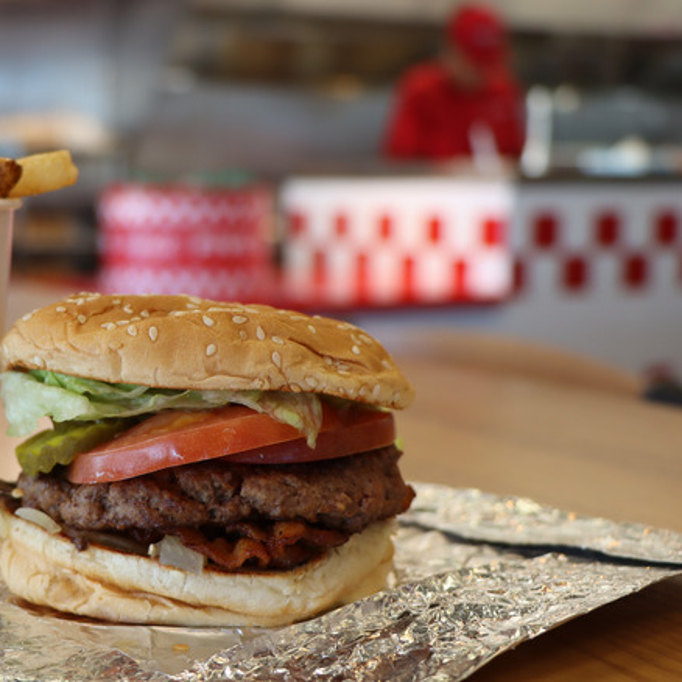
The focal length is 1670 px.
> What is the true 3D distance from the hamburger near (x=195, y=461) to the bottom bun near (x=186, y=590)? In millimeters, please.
35
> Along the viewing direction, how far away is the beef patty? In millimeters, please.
462
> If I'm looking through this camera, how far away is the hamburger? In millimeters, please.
459
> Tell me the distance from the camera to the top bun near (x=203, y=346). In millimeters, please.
446
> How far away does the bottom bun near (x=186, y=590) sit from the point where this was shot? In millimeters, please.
451
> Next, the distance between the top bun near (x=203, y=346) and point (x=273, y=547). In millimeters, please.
59
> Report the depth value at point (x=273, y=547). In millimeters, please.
456
